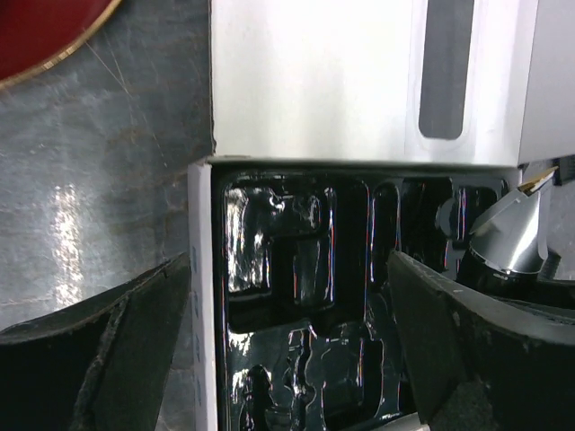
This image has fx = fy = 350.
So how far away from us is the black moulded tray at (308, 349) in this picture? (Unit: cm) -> 23.5 cm.
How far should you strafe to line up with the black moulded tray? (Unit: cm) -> 1.2 cm right.
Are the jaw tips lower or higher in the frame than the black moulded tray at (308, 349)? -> Higher.
